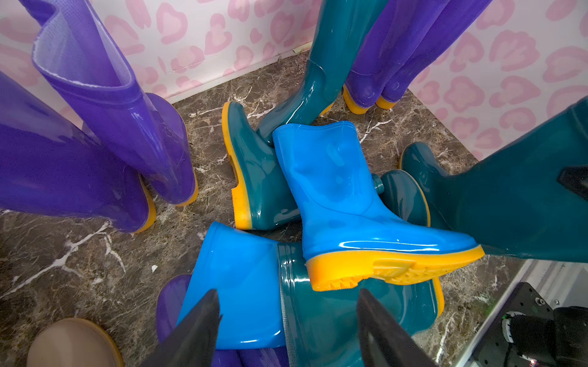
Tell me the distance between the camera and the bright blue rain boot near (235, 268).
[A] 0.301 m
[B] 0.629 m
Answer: A
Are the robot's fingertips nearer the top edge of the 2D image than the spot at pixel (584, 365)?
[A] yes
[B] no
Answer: A
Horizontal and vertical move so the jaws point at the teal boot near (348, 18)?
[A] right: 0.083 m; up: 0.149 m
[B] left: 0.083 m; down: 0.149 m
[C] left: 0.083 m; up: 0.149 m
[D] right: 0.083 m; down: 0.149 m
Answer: A
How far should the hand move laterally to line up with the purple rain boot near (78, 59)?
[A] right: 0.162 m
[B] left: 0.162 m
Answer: B
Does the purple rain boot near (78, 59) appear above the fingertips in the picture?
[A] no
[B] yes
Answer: B
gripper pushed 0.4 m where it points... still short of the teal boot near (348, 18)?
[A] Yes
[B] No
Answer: B
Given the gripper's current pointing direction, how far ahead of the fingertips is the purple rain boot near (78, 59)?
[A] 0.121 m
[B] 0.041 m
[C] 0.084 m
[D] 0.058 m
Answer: A
